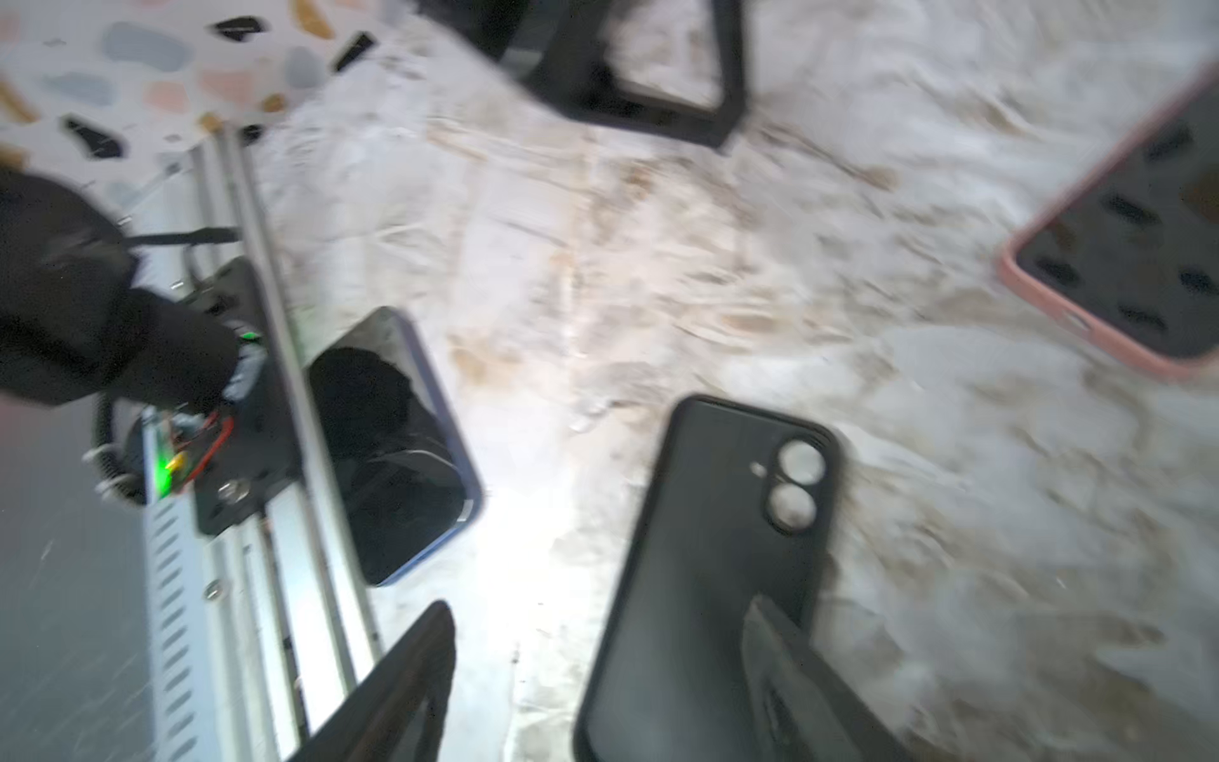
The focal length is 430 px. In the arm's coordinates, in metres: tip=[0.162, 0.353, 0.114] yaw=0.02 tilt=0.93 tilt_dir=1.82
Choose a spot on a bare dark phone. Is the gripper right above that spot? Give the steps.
Bare dark phone: pixel (388, 449)
Where the gripper would land: (666, 604)
Gap right in the image ≈ -0.149 m
Gap up in the image ≈ 0.072 m
Image right, in the arm's axes = (cos(yaw), sin(yaw)) = (cos(0.02), sin(0.02)) = (1.000, 0.020)
Image up, in the arm's axes = (-sin(yaw), cos(yaw)) = (-0.020, 1.000)
Move = gap right × image right + gap up × image up = -0.149 × (1.000, 0.020) + 0.072 × (-0.020, 1.000) = (-0.150, 0.069) m
New position = tip + move = (0.162, 0.353) + (-0.150, 0.069) = (0.012, 0.422) m
Distance to move = √((-0.150)² + 0.069²) = 0.165 m
Lined up (within 0.02 m)? 0.165 ≥ 0.02, so no
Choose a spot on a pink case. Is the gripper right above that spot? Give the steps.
Pink case: pixel (1075, 320)
Where the gripper would land: (666, 604)
Gap right in the image ≈ 0.171 m
Gap up in the image ≈ 0.096 m
Image right, in the arm's axes = (cos(yaw), sin(yaw)) = (cos(0.02), sin(0.02)) = (1.000, 0.020)
Image up, in the arm's axes = (-sin(yaw), cos(yaw)) = (-0.020, 1.000)
Move = gap right × image right + gap up × image up = 0.171 × (1.000, 0.020) + 0.096 × (-0.020, 1.000) = (0.169, 0.099) m
New position = tip + move = (0.162, 0.353) + (0.169, 0.099) = (0.331, 0.452) m
Distance to move = √(0.169² + 0.099²) = 0.196 m
Lined up (within 0.02 m)? 0.196 ≥ 0.02, so no
